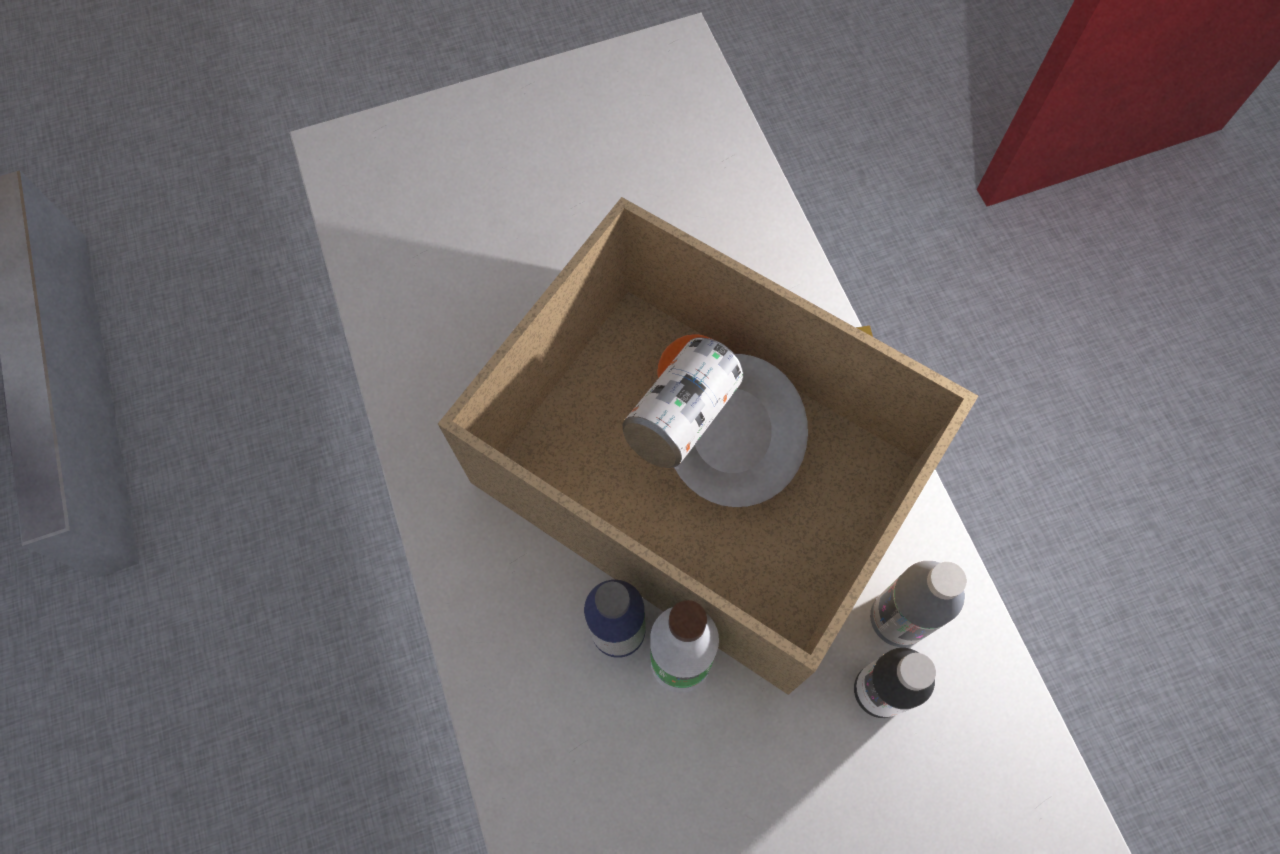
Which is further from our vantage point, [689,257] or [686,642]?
[689,257]

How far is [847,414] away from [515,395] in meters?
0.36

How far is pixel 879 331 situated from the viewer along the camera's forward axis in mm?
1954

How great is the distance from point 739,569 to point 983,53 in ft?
5.76

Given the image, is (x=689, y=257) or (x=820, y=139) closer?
(x=689, y=257)

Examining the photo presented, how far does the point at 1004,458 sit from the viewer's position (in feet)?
6.06

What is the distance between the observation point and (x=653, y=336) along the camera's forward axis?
3.577ft

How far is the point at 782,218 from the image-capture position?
1.15 meters

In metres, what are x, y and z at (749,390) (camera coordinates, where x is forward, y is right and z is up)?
(0.998, 0.115, 0.038)

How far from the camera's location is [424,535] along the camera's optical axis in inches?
39.69

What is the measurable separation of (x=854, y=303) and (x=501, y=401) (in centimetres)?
120.6

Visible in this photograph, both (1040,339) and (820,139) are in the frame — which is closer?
(1040,339)

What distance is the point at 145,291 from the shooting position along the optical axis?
201.5 cm

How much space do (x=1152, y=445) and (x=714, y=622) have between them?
1367 mm

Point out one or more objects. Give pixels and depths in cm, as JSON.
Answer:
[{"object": "bottle", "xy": [895, 683], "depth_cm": 82.5}]

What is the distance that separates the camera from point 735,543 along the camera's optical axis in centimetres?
99.7

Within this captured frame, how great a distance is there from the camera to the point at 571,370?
3.528 ft

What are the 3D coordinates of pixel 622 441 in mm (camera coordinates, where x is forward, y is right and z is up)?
(1042, -19, -16)
